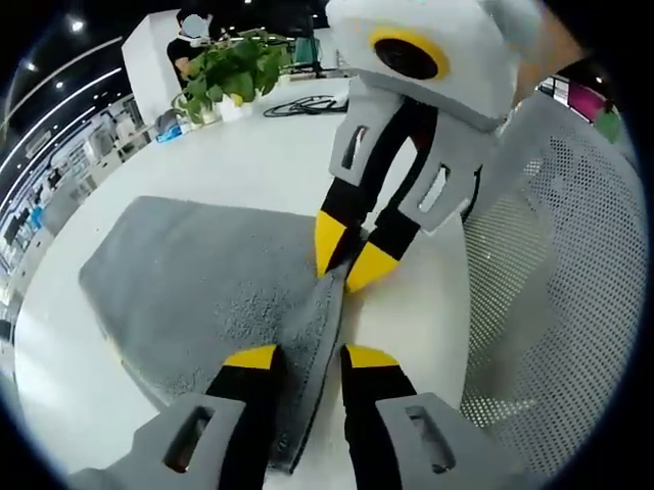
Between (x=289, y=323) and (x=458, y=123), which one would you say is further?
(x=289, y=323)

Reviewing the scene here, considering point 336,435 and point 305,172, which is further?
point 305,172

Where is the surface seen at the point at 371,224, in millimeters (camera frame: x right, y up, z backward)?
(47, 23, -192)

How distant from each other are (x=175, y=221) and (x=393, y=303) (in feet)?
0.772

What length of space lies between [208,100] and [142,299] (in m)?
0.621

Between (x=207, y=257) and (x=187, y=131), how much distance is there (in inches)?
28.43

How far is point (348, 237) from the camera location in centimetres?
13.9

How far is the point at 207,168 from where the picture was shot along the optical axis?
1.043 ft

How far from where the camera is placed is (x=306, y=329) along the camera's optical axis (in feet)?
0.406

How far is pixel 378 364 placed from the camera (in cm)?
8.4

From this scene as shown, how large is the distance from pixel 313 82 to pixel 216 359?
152.8 centimetres

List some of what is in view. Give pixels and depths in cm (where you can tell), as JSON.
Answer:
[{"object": "white mesh chair", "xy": [572, 286]}, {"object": "white desk", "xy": [235, 163], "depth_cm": 31.1}, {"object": "potted plant", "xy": [230, 71]}]

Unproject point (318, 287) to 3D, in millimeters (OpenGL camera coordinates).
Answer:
(-1, -25, -144)

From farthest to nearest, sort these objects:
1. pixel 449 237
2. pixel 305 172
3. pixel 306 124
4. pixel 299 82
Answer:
pixel 299 82 > pixel 306 124 > pixel 305 172 > pixel 449 237

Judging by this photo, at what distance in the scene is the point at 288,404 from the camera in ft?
0.304

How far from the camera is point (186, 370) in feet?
0.344

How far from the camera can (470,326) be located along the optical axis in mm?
121

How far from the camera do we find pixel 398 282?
151 mm
